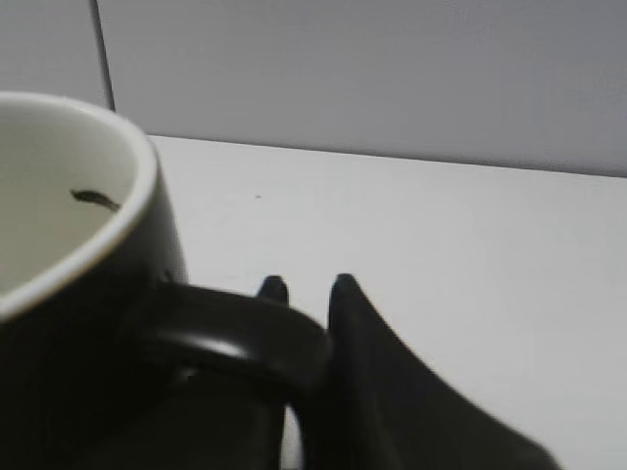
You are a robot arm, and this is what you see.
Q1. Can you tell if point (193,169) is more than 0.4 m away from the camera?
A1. Nope.

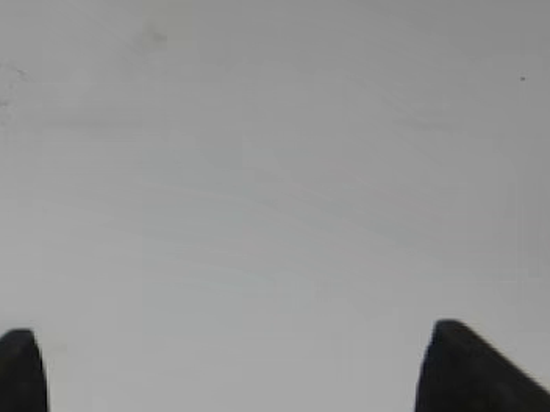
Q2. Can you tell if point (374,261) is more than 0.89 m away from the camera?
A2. Nope.

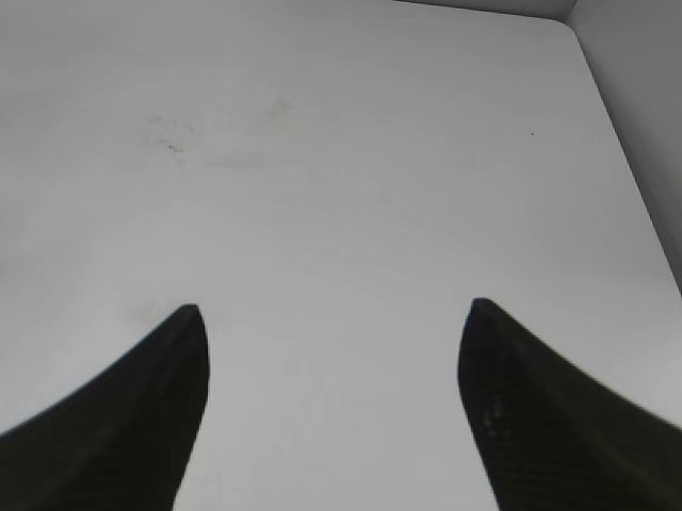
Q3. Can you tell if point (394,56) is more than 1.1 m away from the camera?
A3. Nope.

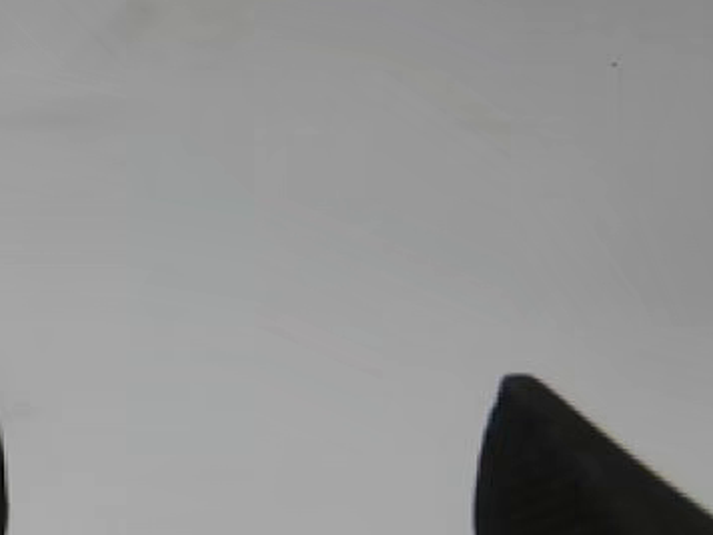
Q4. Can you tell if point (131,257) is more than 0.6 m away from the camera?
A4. Nope.

